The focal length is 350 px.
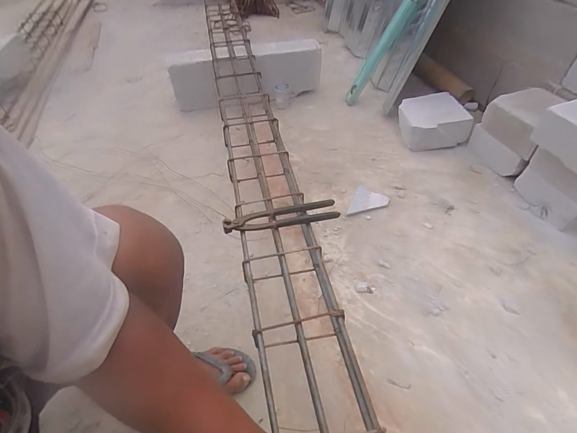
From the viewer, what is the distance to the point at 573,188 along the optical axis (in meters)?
0.96

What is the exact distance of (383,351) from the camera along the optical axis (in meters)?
0.81

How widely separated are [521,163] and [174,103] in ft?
5.11

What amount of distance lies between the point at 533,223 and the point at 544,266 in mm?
164

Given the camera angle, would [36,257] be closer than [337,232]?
Yes

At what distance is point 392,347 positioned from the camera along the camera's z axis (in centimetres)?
81.1

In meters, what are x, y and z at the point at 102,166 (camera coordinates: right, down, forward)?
(-0.691, -0.187, 1.291)

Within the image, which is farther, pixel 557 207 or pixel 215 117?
pixel 215 117

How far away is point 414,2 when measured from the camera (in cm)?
135.7

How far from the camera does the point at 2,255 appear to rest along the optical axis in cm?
21.9

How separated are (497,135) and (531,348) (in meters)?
0.73

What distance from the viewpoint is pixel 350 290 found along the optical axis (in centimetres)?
90.7

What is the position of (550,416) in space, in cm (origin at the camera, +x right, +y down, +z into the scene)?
(52.3, 39.8, 69.2)

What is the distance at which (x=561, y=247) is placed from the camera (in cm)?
98.4

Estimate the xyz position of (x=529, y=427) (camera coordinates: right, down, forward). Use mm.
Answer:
(474, 414, 681)

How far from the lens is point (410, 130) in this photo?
4.212 ft

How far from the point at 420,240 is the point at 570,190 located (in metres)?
0.42

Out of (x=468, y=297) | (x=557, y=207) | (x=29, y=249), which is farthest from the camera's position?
(x=557, y=207)

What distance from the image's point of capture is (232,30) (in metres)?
1.93

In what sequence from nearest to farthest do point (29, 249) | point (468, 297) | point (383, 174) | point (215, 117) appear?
1. point (29, 249)
2. point (468, 297)
3. point (383, 174)
4. point (215, 117)

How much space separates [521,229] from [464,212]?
0.16m

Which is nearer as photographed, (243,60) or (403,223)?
(403,223)

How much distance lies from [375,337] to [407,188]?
56.1cm
